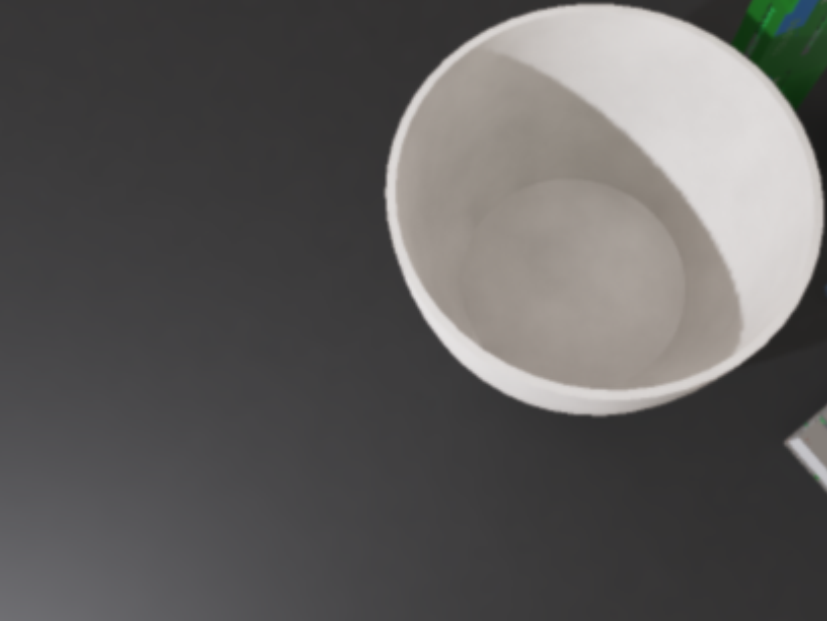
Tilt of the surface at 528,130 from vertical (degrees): 16°
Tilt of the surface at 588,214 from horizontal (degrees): 0°
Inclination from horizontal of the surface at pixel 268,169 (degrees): 0°
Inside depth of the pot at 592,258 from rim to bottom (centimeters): 13 cm
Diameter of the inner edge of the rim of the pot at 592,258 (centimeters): 19 cm
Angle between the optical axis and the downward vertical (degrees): 18°
